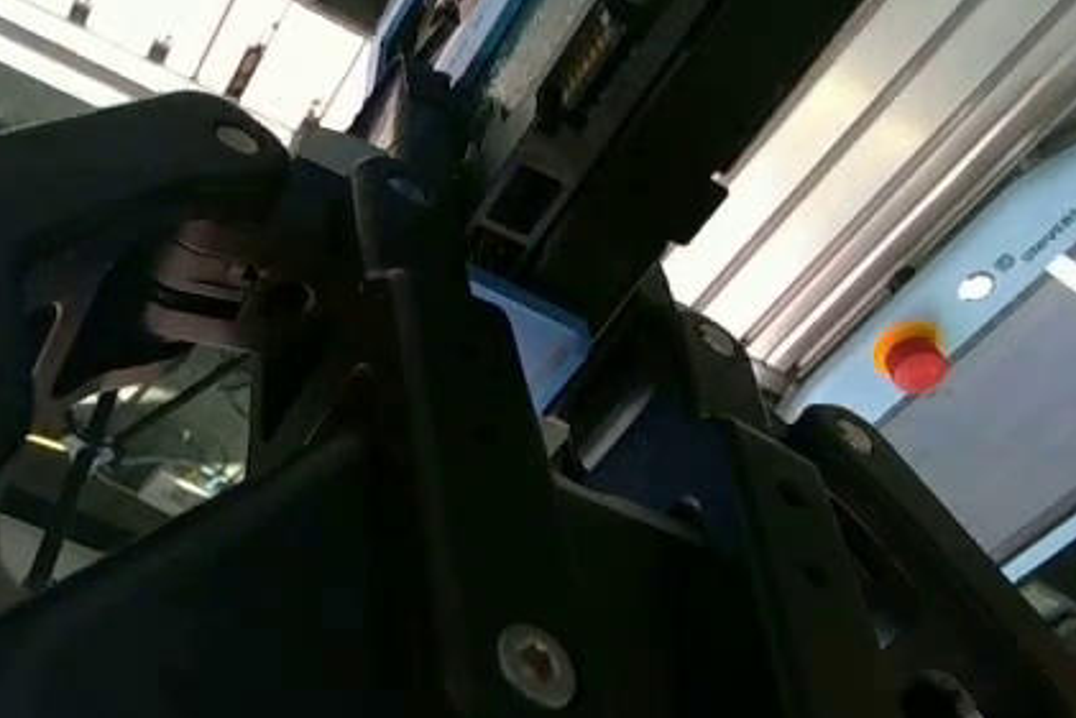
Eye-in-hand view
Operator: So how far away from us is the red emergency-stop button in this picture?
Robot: 0.526 m.
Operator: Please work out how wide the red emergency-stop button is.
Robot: 0.032 m.
